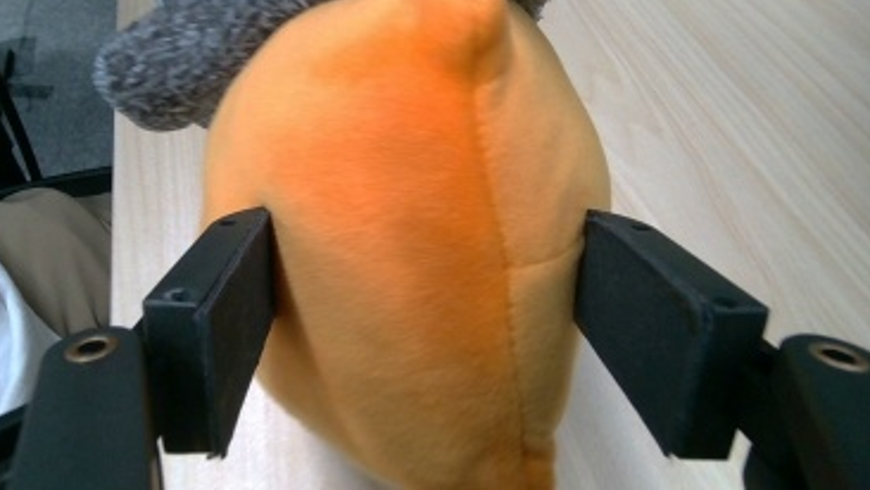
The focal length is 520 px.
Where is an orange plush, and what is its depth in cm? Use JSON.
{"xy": [402, 132], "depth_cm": 8.1}
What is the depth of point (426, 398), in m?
0.102
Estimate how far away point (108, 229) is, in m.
0.321
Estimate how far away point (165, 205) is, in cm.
23.1
